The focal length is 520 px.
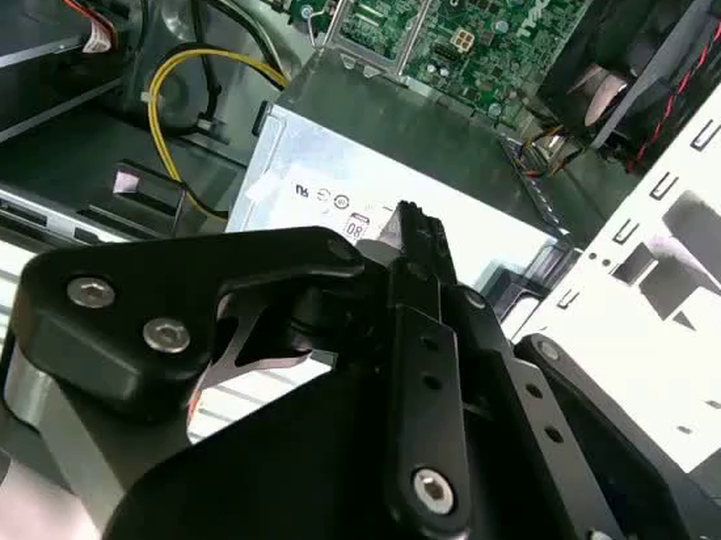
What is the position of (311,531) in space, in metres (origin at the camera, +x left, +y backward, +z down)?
(0.006, -0.061, 0.031)

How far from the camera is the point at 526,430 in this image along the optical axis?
7.9cm

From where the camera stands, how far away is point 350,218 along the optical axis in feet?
0.738

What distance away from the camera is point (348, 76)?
291 millimetres

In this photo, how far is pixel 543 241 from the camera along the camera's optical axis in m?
0.225

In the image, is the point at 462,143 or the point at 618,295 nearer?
the point at 462,143

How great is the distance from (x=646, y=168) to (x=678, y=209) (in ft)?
0.704

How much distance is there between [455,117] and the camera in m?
0.333

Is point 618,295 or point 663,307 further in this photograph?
point 618,295

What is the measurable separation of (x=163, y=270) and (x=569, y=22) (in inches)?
12.13

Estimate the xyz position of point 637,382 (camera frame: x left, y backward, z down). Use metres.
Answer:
(-0.257, -0.471, 0.104)

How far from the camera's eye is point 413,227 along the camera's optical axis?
0.485 ft

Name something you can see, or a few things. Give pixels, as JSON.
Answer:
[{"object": "yellow wire", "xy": [155, 96]}]

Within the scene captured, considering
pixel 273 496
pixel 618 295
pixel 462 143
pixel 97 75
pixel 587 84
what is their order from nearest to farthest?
1. pixel 273 496
2. pixel 587 84
3. pixel 462 143
4. pixel 97 75
5. pixel 618 295

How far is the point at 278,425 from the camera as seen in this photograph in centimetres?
7.4

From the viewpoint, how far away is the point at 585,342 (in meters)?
0.451

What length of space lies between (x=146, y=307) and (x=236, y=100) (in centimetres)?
30.5

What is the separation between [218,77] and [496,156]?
0.622ft
